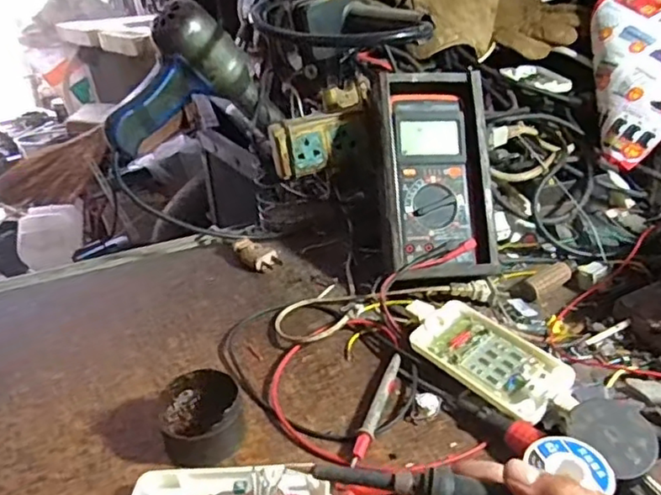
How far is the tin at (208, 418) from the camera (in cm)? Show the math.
Endpoints: (204, 368), (204, 468)
Real size: about 7.2 cm
Apparent size = 468 - 368 = 100 px
Focal length: about 600 px
Depth = focal length * real size / apparent size = 600 * 7.2 / 100 = 43.2 cm
